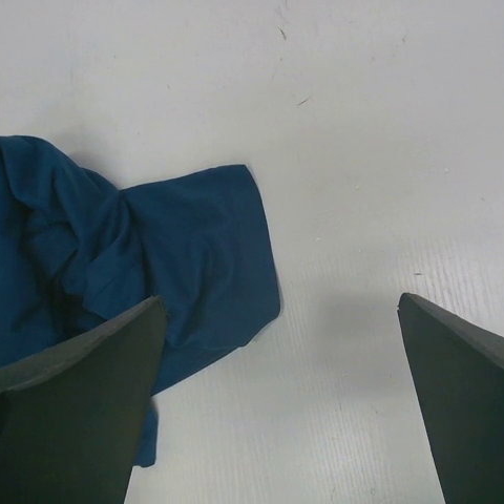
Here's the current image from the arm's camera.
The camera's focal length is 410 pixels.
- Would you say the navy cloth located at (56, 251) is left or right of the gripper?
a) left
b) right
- a) left
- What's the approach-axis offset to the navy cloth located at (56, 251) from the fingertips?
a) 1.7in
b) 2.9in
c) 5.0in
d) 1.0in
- c) 5.0in
